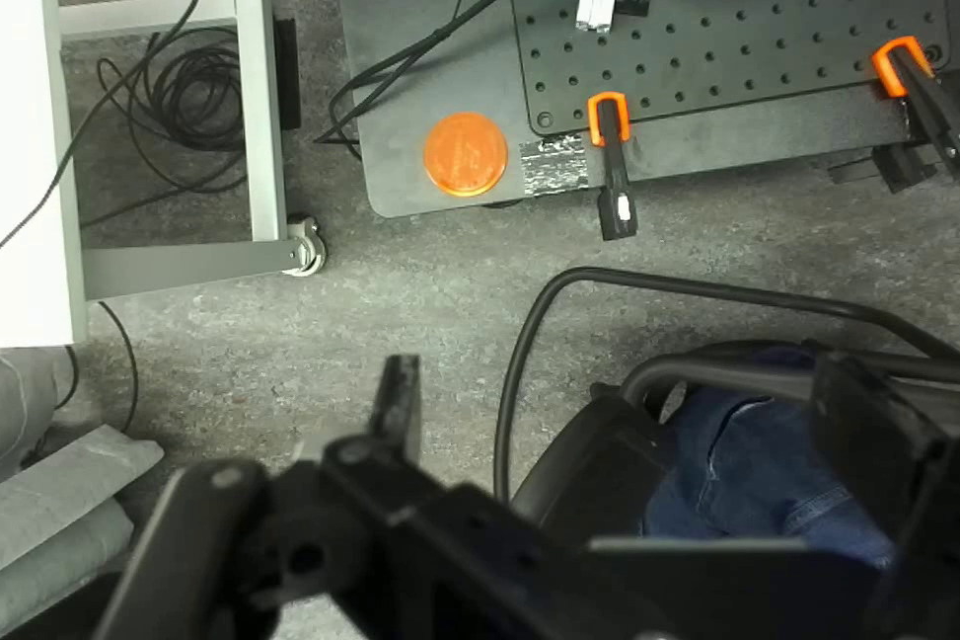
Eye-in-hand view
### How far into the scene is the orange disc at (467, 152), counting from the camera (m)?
Around 0.608 meters

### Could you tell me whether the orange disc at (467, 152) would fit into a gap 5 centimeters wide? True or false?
False

